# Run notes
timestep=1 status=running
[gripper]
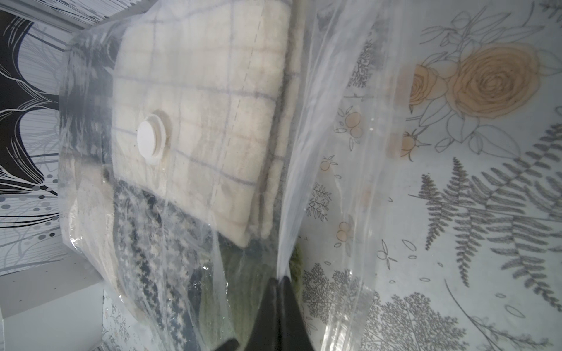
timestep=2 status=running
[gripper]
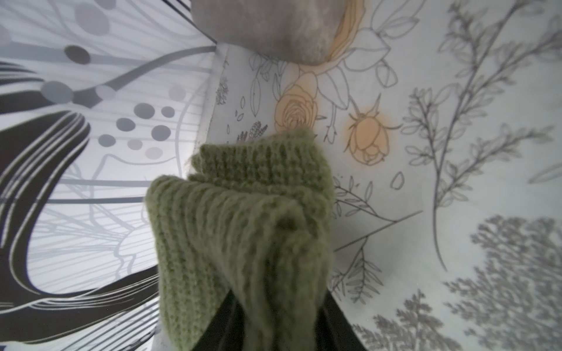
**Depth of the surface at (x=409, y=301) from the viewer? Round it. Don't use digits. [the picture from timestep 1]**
fourteen centimetres

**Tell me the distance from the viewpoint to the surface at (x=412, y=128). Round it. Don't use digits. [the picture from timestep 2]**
eight centimetres

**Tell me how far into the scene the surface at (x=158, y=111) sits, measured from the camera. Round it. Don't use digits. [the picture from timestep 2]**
sixteen centimetres

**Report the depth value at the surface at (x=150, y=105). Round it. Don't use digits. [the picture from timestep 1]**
twenty-three centimetres

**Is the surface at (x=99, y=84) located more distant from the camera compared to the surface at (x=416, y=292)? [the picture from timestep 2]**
yes

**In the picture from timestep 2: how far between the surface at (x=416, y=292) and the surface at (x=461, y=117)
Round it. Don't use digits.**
seven centimetres

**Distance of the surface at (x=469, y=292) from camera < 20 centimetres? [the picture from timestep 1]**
yes

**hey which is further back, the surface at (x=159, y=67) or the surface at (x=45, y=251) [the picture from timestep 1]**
the surface at (x=45, y=251)

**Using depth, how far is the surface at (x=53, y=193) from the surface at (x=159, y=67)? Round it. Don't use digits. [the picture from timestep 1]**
sixty centimetres

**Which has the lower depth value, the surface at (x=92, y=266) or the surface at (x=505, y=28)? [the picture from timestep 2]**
the surface at (x=505, y=28)

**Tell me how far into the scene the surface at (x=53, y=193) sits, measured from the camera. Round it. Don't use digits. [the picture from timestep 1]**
fifty-three centimetres

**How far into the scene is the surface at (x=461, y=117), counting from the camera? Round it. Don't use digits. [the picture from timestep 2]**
seven centimetres

